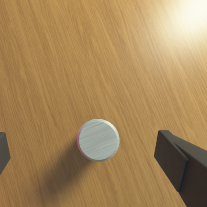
From the wrist camera, does the can at pixel (98, 139) show up left or right of the gripper? Answer: Right.
How far forward along the gripper's axis does the can at pixel (98, 139) sit relative to the gripper's fingertips, in centimetres? Round it. Answer: 13 centimetres.
